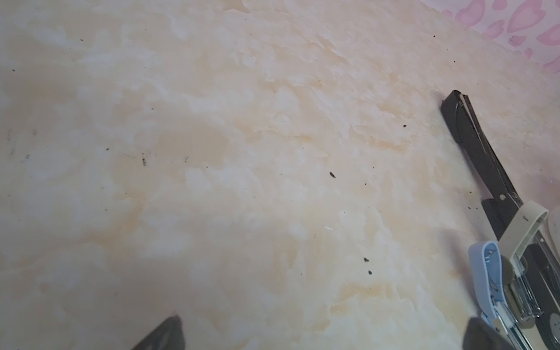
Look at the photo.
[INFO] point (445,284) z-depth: 25 centimeters
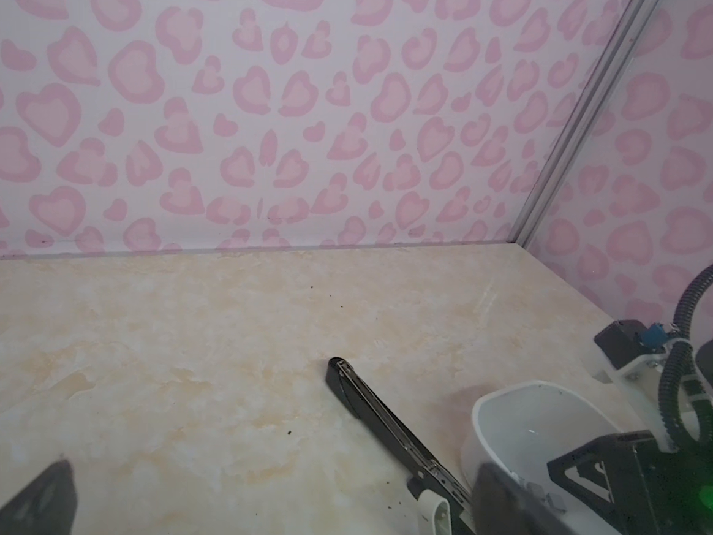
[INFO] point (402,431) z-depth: 45 centimeters
